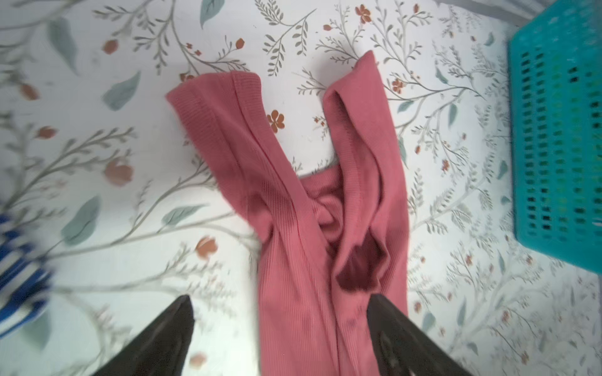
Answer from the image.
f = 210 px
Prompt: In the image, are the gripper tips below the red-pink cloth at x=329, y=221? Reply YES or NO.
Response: YES

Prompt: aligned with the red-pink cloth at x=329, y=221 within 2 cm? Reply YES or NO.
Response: NO

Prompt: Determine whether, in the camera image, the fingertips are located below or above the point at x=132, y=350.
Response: above

